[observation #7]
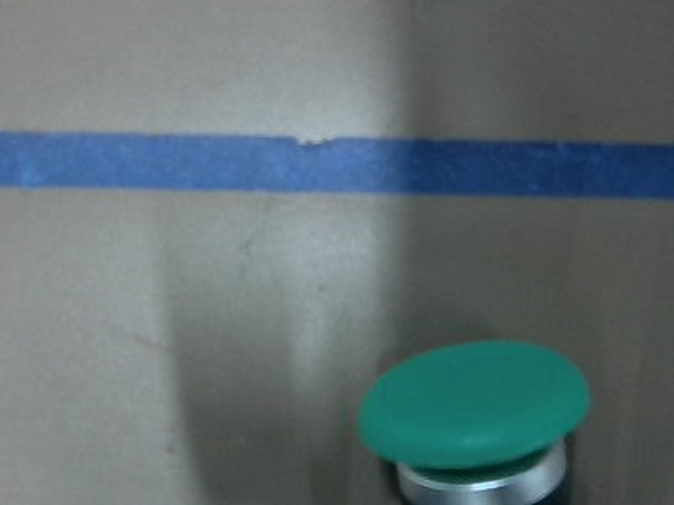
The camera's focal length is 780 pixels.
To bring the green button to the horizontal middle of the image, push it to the left.
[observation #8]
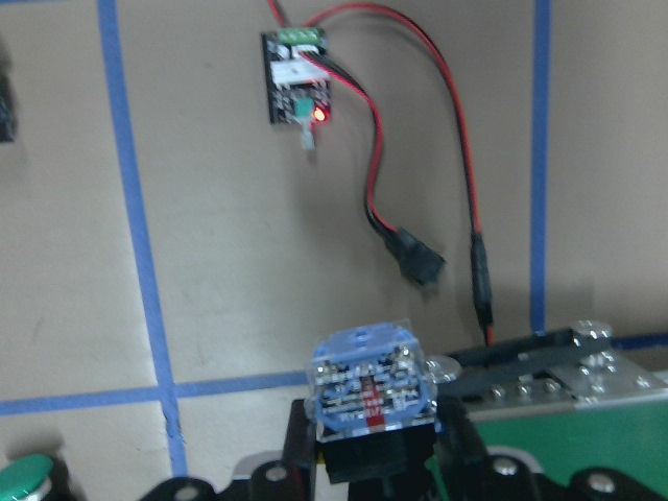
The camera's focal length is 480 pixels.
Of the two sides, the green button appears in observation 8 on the left.
